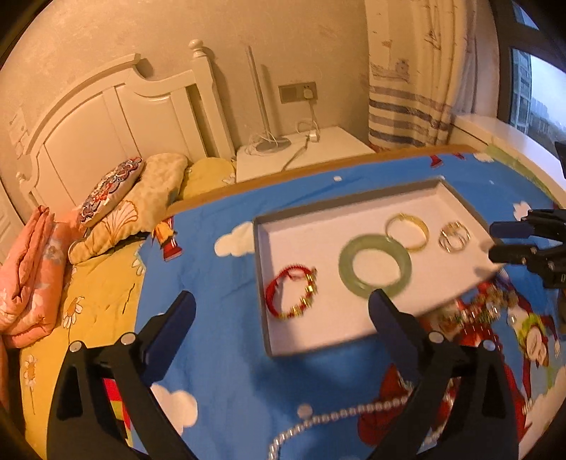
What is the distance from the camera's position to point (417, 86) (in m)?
0.544

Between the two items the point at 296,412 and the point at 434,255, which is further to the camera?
the point at 434,255

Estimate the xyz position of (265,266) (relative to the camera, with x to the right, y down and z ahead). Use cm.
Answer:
(-1.8, 3.6, 23.4)

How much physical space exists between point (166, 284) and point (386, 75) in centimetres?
88.4

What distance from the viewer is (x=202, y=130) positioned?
864 millimetres

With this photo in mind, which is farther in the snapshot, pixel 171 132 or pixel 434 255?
pixel 171 132

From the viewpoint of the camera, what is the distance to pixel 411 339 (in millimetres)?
64

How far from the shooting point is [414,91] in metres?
0.567

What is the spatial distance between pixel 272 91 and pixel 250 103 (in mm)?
112

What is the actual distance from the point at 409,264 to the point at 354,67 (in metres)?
1.033

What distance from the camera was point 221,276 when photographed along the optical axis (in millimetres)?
245

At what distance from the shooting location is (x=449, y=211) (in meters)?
0.253

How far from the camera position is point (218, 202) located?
1.159 feet

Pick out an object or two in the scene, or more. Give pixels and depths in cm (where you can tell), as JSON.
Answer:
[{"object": "pearl string", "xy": [336, 414]}, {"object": "folded orange blanket", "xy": [28, 276]}, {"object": "red cord bracelet", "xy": [270, 295]}, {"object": "striped curtain", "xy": [407, 106], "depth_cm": 61.2}, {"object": "white nightstand", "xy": [318, 149], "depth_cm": 79.7}, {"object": "blue cartoon cloth", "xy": [230, 372], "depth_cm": 16.4}]

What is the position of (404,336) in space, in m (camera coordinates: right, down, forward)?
(0.048, 0.040, 0.069)

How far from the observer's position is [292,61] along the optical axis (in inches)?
29.18

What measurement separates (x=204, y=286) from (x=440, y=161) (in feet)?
1.597

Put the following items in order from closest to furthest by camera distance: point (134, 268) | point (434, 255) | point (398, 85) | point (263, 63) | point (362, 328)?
point (362, 328) < point (434, 255) < point (134, 268) < point (398, 85) < point (263, 63)
